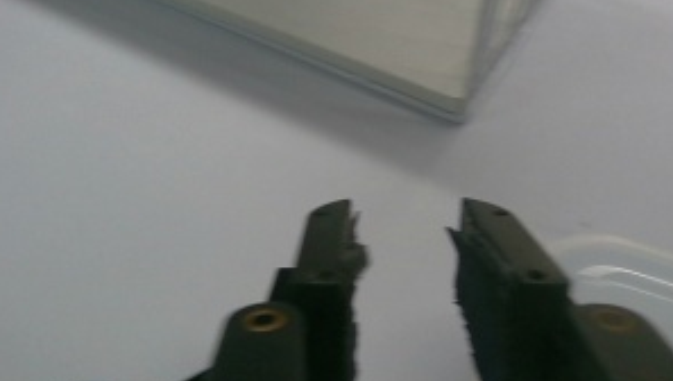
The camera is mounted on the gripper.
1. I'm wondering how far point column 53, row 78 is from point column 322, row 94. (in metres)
0.154 m
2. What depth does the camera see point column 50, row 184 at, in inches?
9.6 in
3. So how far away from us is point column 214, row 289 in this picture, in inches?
8.1 in
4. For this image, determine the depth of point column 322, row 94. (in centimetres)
26.8 cm
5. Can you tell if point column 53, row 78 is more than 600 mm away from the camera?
No
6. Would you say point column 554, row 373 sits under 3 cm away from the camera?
No
